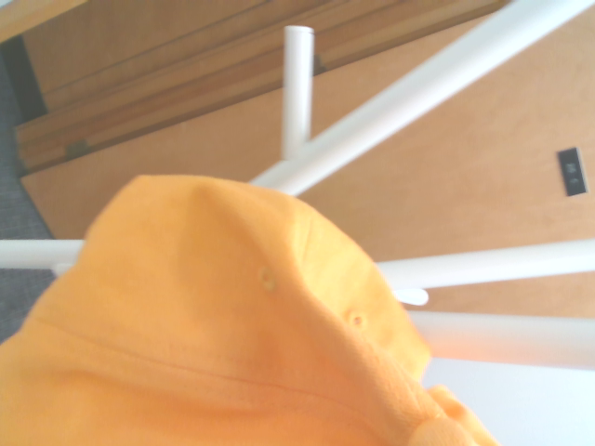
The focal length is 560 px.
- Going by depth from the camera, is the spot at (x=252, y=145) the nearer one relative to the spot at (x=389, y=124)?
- no
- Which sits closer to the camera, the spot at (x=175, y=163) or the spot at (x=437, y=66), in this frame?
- the spot at (x=437, y=66)
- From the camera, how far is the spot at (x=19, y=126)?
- about 194 centimetres
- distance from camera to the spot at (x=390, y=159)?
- about 156 centimetres
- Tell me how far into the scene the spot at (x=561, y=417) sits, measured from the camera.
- about 133 centimetres
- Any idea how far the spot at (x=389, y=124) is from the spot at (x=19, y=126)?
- about 196 centimetres
